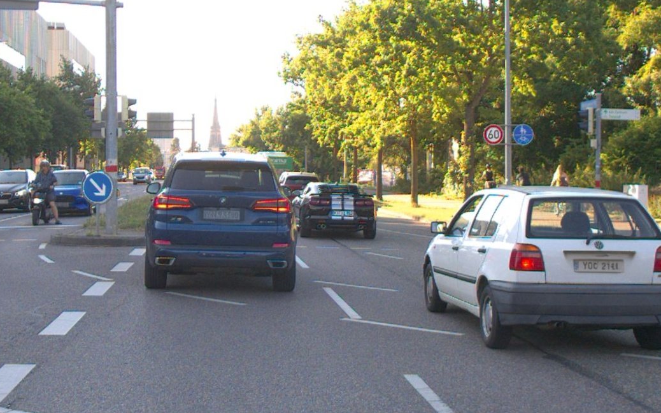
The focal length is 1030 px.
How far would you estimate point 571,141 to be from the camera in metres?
48.1

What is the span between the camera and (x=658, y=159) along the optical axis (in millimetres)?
41239

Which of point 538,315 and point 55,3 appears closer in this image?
point 538,315

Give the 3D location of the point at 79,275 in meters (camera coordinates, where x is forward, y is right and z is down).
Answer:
(14.77, -3.65, 0.97)

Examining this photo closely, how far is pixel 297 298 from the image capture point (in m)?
12.8

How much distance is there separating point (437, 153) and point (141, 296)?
198ft

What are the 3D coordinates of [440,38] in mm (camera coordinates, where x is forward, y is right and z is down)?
(34524, 3644, -5339)

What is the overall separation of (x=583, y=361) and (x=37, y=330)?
4.94 m

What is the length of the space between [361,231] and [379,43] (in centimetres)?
1306

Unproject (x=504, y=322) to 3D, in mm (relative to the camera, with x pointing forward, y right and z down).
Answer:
(9425, 1537, 979)

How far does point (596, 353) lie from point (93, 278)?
7.63 m

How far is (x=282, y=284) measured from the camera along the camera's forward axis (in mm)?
12969

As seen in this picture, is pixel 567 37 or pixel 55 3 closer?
pixel 55 3

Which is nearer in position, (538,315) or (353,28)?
(538,315)

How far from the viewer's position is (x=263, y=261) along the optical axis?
12194mm

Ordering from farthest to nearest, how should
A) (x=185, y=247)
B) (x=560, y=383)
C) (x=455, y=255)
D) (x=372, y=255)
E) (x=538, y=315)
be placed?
(x=372, y=255)
(x=185, y=247)
(x=455, y=255)
(x=538, y=315)
(x=560, y=383)

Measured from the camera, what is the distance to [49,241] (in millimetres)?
21298

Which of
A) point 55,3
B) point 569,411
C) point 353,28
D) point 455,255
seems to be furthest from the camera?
point 353,28

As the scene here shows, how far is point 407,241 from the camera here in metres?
24.9

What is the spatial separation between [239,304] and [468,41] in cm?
2473

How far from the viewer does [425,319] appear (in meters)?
11.2

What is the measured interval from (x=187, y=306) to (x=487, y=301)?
3.66m

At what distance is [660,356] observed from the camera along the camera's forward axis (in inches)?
361
